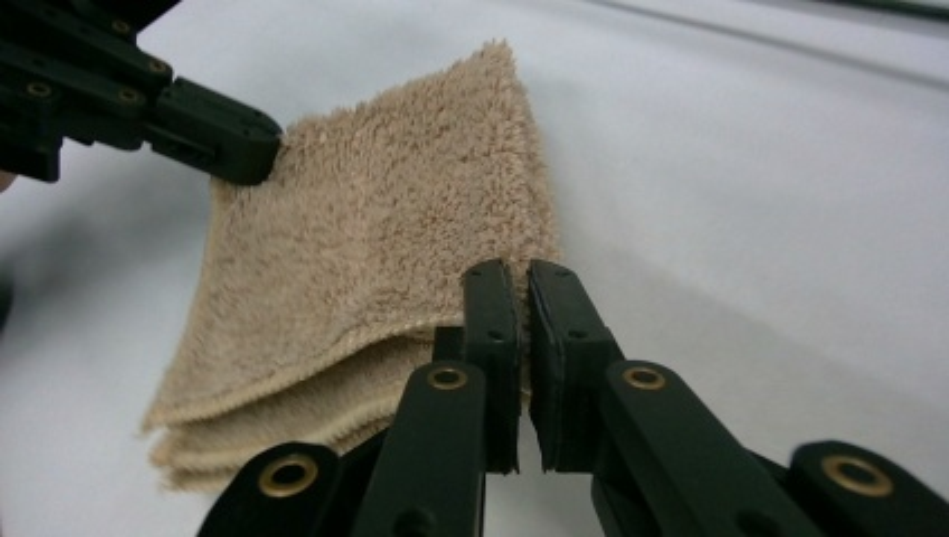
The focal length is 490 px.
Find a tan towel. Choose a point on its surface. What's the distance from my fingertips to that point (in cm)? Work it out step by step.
Where the fingertips would meet: pixel (511, 305), depth ≈ 11.2 cm
Tan towel: pixel (403, 195), depth ≈ 17.1 cm
Ahead = object depth − fingertip depth = 17.1 − 11.2 = 5.9 cm
Right of the fingertips ≈ -3.3 cm
Down from the fingertips ≈ -3.4 cm
Straight-line distance = √(ahead² + right² + down²) = √(5.9² + (-3.3)² + (-3.4)²) = 7.6 cm
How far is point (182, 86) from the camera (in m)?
0.176
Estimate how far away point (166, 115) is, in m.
0.168
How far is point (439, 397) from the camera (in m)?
0.067
